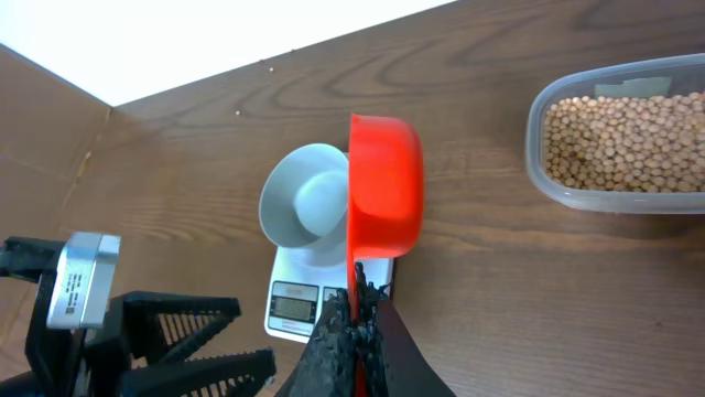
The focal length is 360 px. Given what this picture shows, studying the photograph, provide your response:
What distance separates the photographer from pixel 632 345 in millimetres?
270

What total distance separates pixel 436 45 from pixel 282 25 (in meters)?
0.26

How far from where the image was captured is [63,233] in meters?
0.80

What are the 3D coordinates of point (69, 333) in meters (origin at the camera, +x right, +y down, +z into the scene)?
(-0.149, 0.073, 0.189)

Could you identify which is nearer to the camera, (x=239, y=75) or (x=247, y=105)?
(x=247, y=105)

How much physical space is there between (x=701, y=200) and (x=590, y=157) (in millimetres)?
73

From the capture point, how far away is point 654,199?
23.9 centimetres

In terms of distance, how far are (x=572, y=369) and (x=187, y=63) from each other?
78.0cm

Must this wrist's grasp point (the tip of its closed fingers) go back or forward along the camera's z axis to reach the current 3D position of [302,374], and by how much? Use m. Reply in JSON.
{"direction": "back", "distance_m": 0.033}

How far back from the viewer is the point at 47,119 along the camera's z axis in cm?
82.9

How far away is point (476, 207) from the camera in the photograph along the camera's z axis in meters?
0.37

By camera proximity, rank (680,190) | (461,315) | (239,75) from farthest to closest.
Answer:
(239,75), (461,315), (680,190)

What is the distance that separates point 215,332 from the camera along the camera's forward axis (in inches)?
10.98

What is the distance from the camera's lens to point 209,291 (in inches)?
20.04

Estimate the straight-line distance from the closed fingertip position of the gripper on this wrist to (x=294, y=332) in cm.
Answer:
33.2

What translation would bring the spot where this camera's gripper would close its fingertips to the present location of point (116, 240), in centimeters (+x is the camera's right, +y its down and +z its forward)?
(-12.8, -1.0, 10.1)

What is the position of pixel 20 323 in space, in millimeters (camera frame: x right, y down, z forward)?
(-682, 264, 736)

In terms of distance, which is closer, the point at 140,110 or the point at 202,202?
the point at 202,202

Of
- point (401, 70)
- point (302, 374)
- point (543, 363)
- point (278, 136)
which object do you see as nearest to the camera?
point (302, 374)

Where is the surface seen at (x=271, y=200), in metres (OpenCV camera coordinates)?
(-0.089, 0.004, 0.411)

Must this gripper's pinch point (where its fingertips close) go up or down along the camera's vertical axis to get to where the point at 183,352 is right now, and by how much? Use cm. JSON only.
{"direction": "down", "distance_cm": 8.1}

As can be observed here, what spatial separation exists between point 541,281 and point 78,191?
3.210 ft

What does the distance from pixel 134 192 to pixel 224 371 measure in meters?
0.65

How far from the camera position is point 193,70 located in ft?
2.41

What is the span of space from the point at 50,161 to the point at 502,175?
0.98 metres

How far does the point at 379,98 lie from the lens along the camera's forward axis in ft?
1.61
